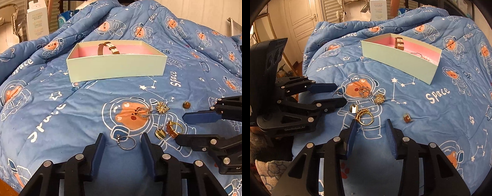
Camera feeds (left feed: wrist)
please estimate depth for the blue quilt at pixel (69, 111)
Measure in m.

0.139

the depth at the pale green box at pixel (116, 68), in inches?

8.2

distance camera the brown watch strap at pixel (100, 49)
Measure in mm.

252

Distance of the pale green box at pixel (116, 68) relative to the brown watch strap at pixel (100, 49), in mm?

87

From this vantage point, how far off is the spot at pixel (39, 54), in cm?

23.9

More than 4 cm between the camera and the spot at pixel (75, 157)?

yes

